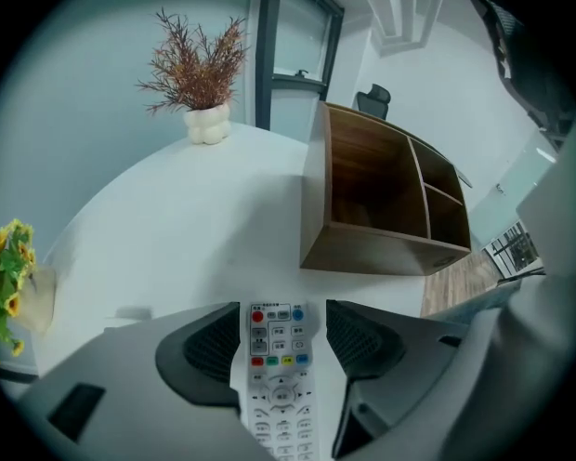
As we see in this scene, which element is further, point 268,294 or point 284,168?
point 284,168

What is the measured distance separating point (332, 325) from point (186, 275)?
0.136 metres

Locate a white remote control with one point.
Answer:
(277,364)

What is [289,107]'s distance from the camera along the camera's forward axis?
980mm

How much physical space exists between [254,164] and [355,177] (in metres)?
0.168

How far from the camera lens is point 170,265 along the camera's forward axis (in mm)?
119

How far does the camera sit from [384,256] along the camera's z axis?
0.099 m

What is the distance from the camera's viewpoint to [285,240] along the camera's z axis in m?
0.154

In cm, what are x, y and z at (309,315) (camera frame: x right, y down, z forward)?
(2.0, 7.5, 11.3)

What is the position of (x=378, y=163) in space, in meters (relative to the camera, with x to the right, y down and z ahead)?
(0.107, -0.079, 0.141)

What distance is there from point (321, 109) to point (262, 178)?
0.131 metres

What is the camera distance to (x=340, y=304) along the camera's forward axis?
8.1cm

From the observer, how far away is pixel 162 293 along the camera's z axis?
0.102 m

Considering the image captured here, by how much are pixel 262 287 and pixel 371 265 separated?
101 mm

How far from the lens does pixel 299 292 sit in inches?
4.87

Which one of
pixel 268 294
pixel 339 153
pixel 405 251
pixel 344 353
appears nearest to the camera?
pixel 344 353

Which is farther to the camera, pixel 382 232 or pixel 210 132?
pixel 210 132

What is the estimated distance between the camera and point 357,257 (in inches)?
4.12
